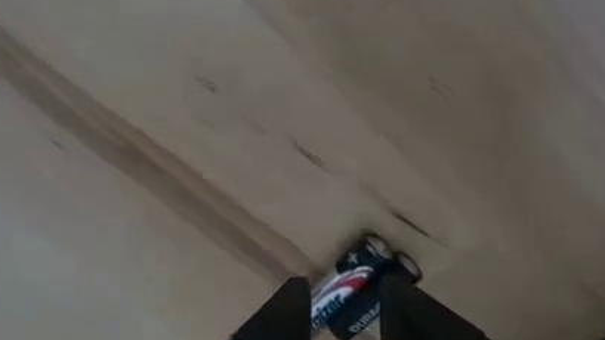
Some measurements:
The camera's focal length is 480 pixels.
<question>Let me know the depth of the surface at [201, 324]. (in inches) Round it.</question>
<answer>6</answer>
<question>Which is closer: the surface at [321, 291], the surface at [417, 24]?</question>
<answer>surface at [417, 24]</answer>
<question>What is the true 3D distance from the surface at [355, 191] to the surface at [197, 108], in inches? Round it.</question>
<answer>2</answer>
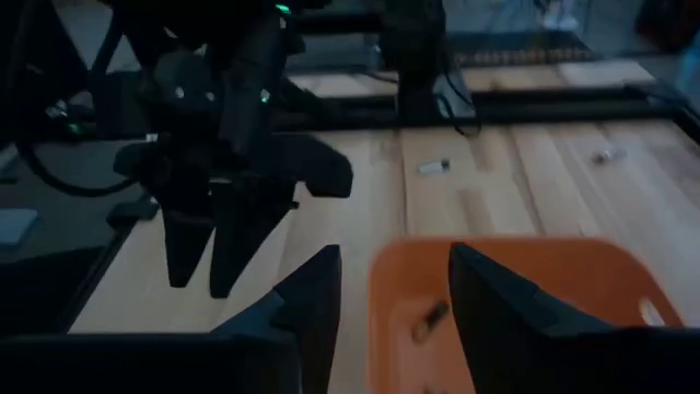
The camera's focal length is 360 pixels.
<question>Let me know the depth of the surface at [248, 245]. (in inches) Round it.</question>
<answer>9</answer>
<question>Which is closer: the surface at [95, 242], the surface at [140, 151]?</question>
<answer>surface at [140, 151]</answer>
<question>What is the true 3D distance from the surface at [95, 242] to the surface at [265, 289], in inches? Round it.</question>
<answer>9</answer>
